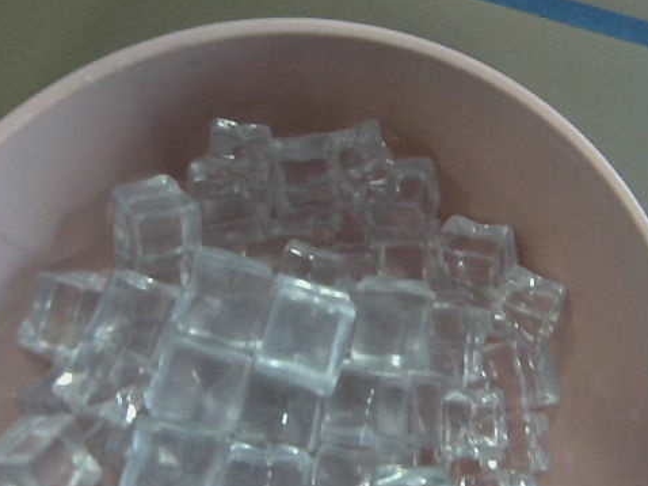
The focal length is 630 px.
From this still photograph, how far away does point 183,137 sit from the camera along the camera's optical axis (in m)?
0.185

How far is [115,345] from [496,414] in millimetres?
118

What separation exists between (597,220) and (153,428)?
0.134 m

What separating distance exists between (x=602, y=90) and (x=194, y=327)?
0.189 meters

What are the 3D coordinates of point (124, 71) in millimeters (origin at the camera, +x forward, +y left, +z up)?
(138, 43, 37)

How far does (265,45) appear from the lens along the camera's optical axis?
0.473 ft

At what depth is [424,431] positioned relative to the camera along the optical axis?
0.645ft

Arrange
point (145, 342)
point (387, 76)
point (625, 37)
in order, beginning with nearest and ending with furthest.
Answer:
1. point (387, 76)
2. point (145, 342)
3. point (625, 37)

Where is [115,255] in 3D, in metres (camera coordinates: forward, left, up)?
(0.195, 0.063, -0.004)

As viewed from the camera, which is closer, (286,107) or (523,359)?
(286,107)

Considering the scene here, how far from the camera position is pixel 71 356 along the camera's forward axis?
0.605 feet

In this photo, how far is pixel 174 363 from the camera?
177 millimetres

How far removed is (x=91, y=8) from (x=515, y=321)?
0.184 meters

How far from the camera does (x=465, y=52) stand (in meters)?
0.244

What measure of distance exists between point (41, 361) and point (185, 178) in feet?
0.226

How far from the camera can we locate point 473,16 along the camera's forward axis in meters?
0.243

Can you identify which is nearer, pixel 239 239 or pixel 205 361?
pixel 205 361

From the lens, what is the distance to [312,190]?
19.8 centimetres

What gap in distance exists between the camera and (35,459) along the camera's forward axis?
18.1 cm

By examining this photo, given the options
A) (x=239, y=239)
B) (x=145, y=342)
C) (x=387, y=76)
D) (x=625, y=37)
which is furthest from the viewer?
(x=625, y=37)

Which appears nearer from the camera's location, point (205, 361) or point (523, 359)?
point (205, 361)

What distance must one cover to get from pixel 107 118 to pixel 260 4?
0.103 meters

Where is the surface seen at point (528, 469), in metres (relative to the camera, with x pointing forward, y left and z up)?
(0.204, -0.066, -0.074)
